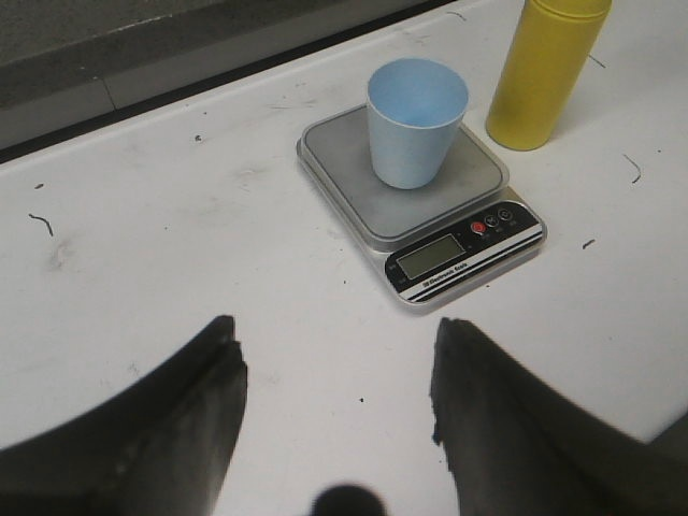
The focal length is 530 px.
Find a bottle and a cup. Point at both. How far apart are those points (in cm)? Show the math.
Bottle: pixel (557, 31), depth ≈ 41.2 cm
Cup: pixel (416, 96), depth ≈ 42.2 cm
Offset in the image plane ≈ 11.7 cm
Depth offset = 42.2 - 41.2 = 1.0 cm
Distance = √(offset in the image plane² + depth offset²) = √(11.7² + 1.0²) = 11.7 cm
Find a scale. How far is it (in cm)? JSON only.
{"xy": [438, 239], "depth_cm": 43.0}
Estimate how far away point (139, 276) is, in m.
0.430
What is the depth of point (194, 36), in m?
0.500
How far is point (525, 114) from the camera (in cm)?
48.6
